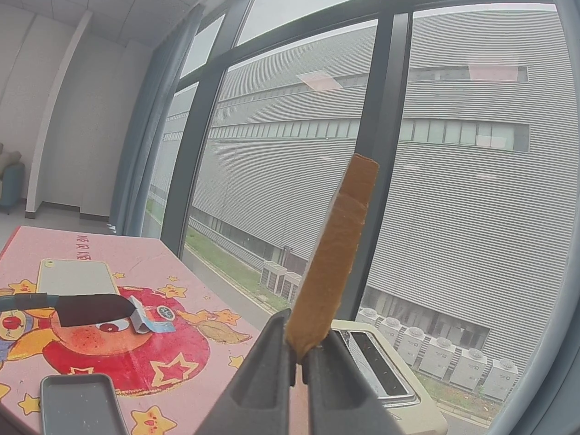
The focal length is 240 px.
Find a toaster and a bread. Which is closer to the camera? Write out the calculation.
Toaster: pixel (387, 374), depth ≈ 22.5 cm
Bread: pixel (332, 255), depth ≈ 7.3 cm
Depths: 7.3 < 22.5
Answer: bread
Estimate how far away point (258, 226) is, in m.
1.123
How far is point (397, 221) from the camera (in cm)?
70.1
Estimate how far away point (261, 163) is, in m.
1.191
